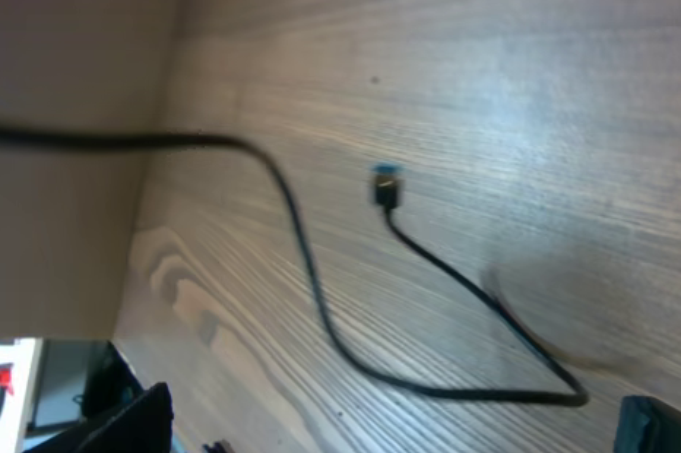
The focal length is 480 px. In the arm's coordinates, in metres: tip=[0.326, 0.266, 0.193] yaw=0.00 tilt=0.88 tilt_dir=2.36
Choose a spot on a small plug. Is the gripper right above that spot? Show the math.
Small plug: at (385, 171)
Going straight down, the gripper lands at: (655, 355)
Error right in the image ≈ -0.195 m
Error up in the image ≈ 0.136 m
Image right, in the arm's axes = (cos(yaw), sin(yaw)) = (cos(0.00), sin(0.00)) = (1.000, 0.000)
Image up, in the arm's axes = (-sin(yaw), cos(yaw)) = (0.000, 1.000)
Move = error right · image right + error up · image up = -0.195 · (1.000, 0.000) + 0.136 · (0.000, 1.000) = (-0.195, 0.136) m
Target = tip + move = (0.326, 0.266) + (-0.195, 0.136) = (0.131, 0.402) m
Distance to move = √((-0.195)² + 0.136²) = 0.238 m
Lined up (within 0.02 m)? 0.238 ≥ 0.02, so no
